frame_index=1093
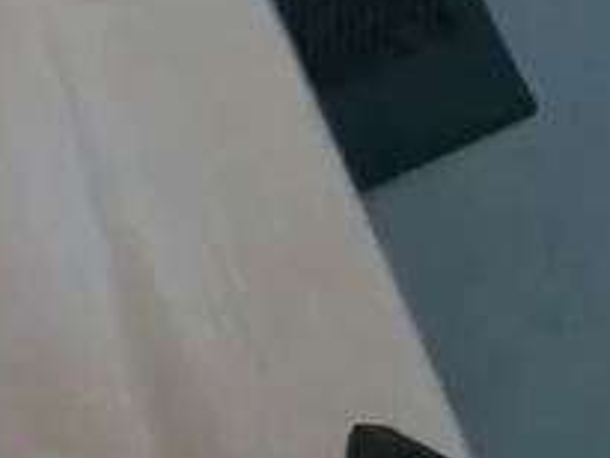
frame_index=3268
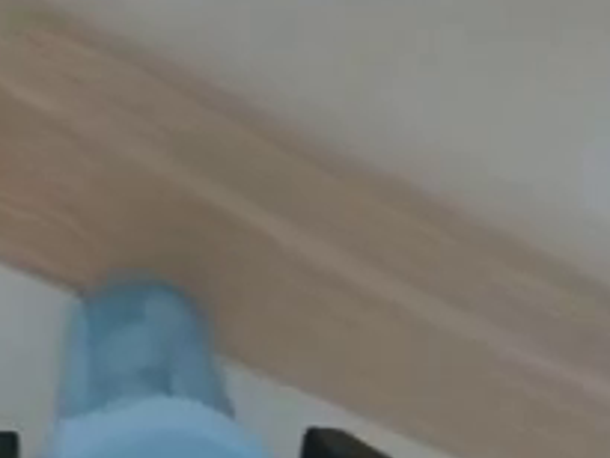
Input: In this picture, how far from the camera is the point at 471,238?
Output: 16.3 centimeters
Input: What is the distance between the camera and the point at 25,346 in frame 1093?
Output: 19.1 centimeters
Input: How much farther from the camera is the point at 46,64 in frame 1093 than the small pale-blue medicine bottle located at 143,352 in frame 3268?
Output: 8.2 centimeters
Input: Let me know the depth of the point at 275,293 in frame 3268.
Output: 15.8 centimeters
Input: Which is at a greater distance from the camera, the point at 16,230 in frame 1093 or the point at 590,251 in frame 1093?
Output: the point at 590,251 in frame 1093
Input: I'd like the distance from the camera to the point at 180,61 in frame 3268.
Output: 14.8 centimeters
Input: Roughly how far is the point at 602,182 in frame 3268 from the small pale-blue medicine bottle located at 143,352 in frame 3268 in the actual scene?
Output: 8.2 centimeters
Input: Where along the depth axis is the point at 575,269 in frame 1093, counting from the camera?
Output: 134.7 centimeters
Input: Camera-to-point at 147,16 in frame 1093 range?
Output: 21.2 centimeters
